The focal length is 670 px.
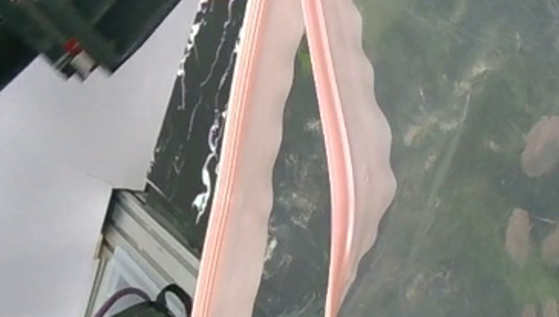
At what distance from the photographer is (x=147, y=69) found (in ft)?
2.672

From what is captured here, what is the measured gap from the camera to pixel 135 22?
1.212ft

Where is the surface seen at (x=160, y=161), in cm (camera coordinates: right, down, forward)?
(-13.9, 0.6, 80.3)

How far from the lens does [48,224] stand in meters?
0.820

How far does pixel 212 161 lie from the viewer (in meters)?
0.725

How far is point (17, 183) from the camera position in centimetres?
78.0

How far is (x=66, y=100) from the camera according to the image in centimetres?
77.8

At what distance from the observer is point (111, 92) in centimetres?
80.4

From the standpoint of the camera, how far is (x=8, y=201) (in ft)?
2.566

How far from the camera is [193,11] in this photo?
79.0cm

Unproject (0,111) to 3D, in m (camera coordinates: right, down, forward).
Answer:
(-0.293, -0.048, 0.740)
